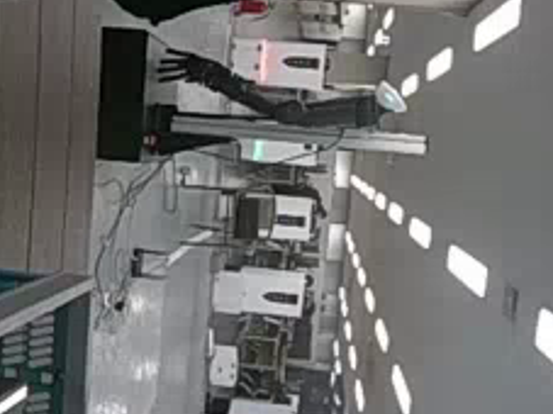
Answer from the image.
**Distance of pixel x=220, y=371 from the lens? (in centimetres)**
~631.4 centimetres.

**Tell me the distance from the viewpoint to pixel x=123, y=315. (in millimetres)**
~3214 millimetres.

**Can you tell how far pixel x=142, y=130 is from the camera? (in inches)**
~88.6 inches.

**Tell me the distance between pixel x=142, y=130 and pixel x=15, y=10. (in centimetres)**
~173.5 centimetres.

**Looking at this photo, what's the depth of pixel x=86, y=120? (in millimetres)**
~744 millimetres.

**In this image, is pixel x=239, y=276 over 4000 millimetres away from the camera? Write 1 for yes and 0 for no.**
1

